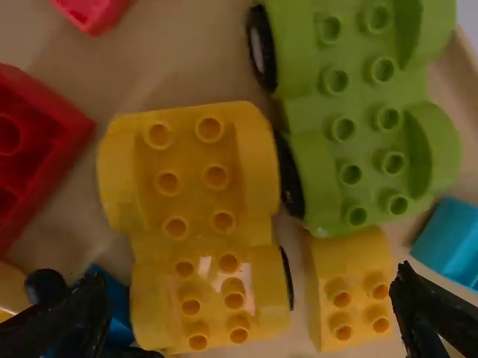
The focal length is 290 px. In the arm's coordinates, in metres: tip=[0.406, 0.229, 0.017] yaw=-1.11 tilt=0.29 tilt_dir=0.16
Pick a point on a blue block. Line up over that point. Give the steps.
Blue block: at (451, 242)
Where the gripper would land: (243, 269)
Gap right in the picture ~ 0.091 m
Gap up in the picture ~ 0.003 m
Picture right, in the arm's axes = (cos(yaw), sin(yaw)) = (cos(-1.11), sin(-1.11)) = (0.445, -0.896)
Picture up, in the arm's axes = (-sin(yaw), cos(yaw)) = (0.896, 0.445)
Move = gap right * picture right + gap up * picture up = 0.091 * (0.445, -0.896) + 0.003 * (0.896, 0.445) = (0.043, -0.080) m
Goal = tip + move = (0.406, 0.229) + (0.043, -0.080) = (0.449, 0.149) m
Distance to move = sqrt(0.043**2 + (-0.080)**2) = 0.091 m
Lined up to begin with (within 0.02 m)? 0.091 >= 0.02, so no
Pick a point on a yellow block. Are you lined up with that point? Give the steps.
Yellow block: at (352, 287)
Where the gripper would land: (243, 269)
Gap right in the picture ~ 0.044 m
Gap up in the picture ~ -0.012 m
Picture right, in the arm's axes = (cos(yaw), sin(yaw)) = (cos(-1.11), sin(-1.11)) = (0.445, -0.896)
Picture up, in the arm's axes = (-sin(yaw), cos(yaw)) = (0.896, 0.445)
Move = gap right * picture right + gap up * picture up = 0.044 * (0.445, -0.896) + (-0.012) * (0.896, 0.445) = (0.009, -0.045) m
Goal = tip + move = (0.406, 0.229) + (0.009, -0.045) = (0.415, 0.184) m
Distance to move = sqrt(0.009**2 + (-0.045)**2) = 0.046 m
Lined up (within 0.02 m)? 0.046 >= 0.02, so no
